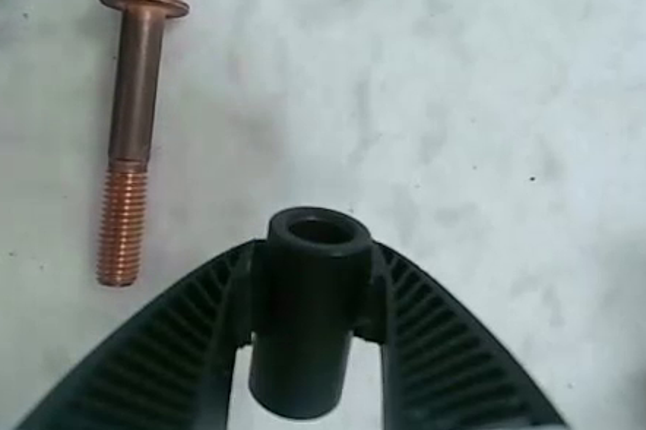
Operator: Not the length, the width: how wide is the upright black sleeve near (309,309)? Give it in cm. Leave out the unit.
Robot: 2.0
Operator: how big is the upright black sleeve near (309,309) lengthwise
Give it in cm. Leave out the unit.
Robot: 4.0
